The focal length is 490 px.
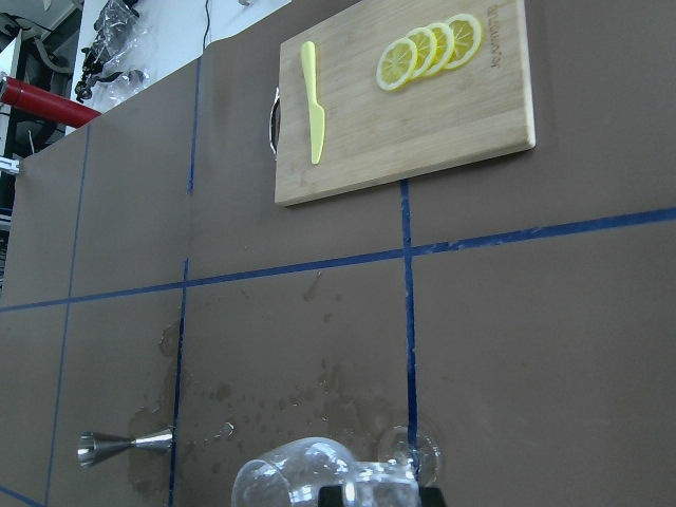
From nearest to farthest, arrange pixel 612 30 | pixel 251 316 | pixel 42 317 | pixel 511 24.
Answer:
pixel 612 30, pixel 511 24, pixel 251 316, pixel 42 317

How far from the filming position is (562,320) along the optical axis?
1.368 ft

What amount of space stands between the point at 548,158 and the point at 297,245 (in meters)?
0.315

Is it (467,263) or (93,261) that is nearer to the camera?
(467,263)

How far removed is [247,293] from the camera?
67.2cm

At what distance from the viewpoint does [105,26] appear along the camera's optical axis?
1232 millimetres

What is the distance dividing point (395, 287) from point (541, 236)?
15.8cm

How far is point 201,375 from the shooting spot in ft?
2.310

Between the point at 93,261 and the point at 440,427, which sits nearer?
the point at 440,427

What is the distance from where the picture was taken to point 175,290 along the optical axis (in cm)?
77.8

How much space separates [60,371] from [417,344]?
0.816 m

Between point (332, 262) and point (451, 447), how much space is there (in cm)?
24.2

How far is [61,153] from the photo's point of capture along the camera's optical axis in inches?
45.81

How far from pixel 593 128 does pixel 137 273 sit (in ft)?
2.409

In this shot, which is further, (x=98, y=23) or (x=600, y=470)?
(x=98, y=23)

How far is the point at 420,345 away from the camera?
1.625 feet

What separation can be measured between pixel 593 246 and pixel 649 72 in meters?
0.153

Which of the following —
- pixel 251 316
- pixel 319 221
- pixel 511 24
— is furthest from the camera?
pixel 251 316

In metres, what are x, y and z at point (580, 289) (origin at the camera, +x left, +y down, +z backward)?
(-0.203, 0.032, -0.412)

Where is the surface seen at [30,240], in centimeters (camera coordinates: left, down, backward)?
(76.2, -2.9, -120.2)

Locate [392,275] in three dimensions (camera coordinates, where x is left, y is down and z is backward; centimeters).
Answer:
(-5.8, 2.5, -53.1)

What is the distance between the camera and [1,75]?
1.143 meters

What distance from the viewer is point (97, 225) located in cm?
98.4
